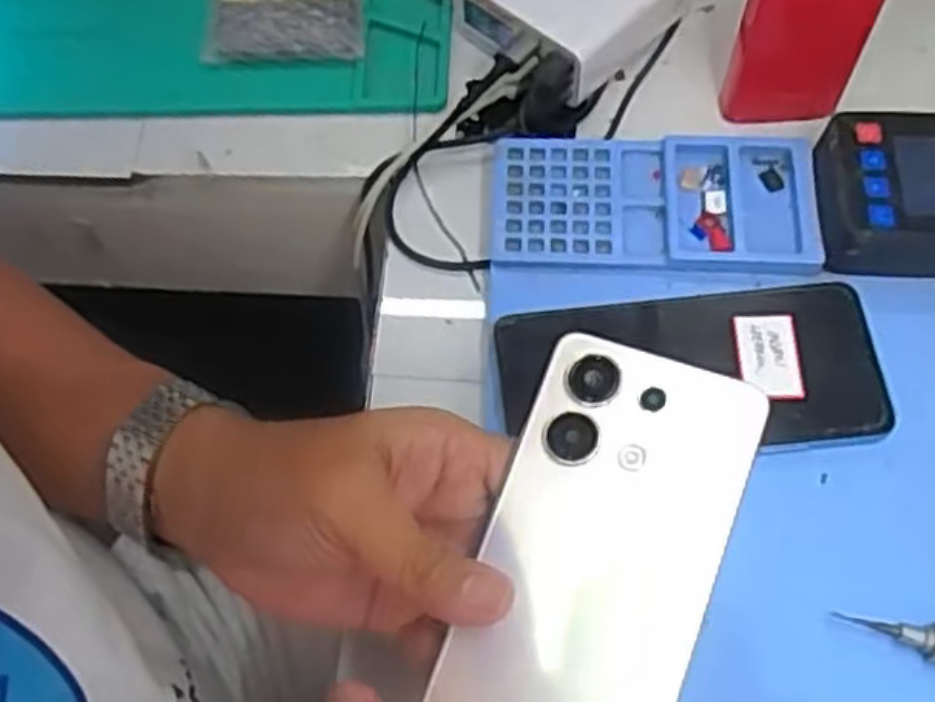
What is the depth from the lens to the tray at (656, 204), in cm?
47.6
